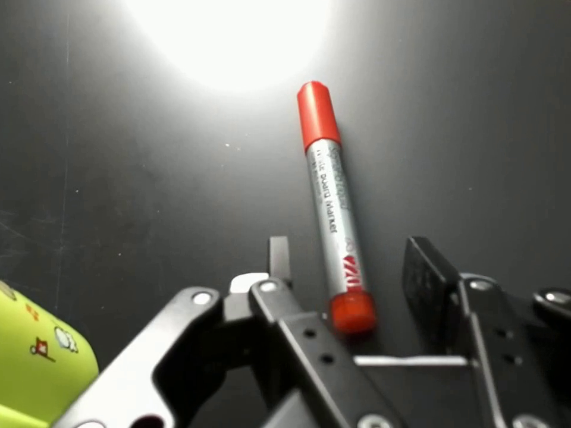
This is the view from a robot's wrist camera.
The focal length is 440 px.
- which one is more distant the marker at <335, 207> or pixel <211, 88>
- pixel <211, 88>
- What's the depth to pixel <397, 137>?
- approximately 23 centimetres
- I need to know which of pixel <188, 144> and pixel <159, 279> is farther from the camera.
- pixel <188, 144>
- Let me know the depth of pixel <318, 364>.
- approximately 9 centimetres
- Say which is nearer to the lens: pixel <226, 318> or pixel <471, 256>.
- pixel <226, 318>
- Can you measure the marker at <335, 207> to pixel <471, 256>?
- approximately 6 centimetres
